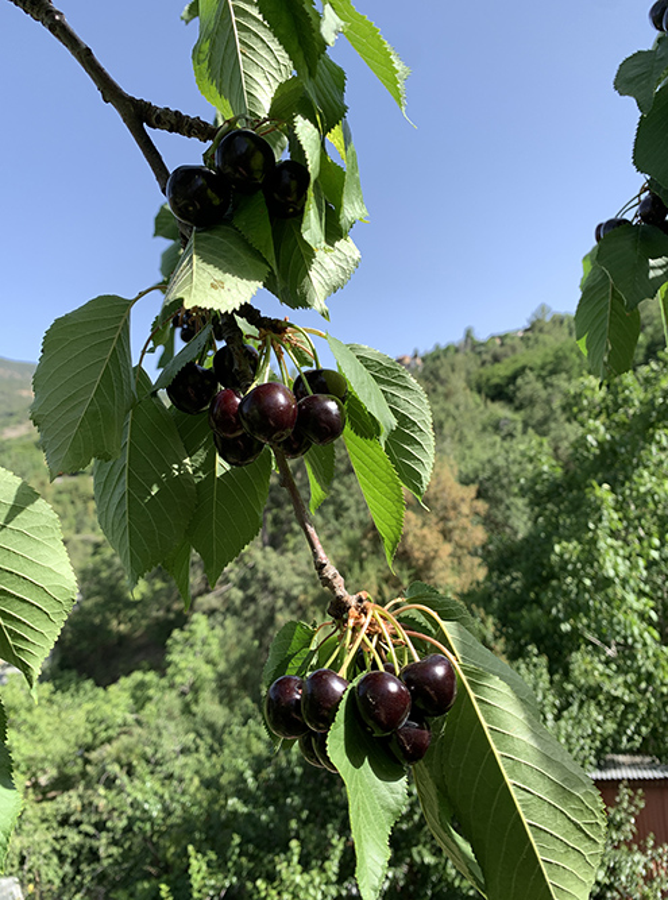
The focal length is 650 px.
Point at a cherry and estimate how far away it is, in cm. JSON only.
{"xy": [244, 159], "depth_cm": 24.8}
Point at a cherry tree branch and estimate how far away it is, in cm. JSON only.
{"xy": [317, 549], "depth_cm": 26.3}
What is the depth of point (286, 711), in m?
0.270
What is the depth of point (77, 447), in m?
0.253
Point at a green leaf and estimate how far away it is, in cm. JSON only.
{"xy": [145, 489], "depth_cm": 27.7}
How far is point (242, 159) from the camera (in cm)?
24.8
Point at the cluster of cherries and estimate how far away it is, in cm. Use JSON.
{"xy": [373, 707], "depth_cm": 24.4}
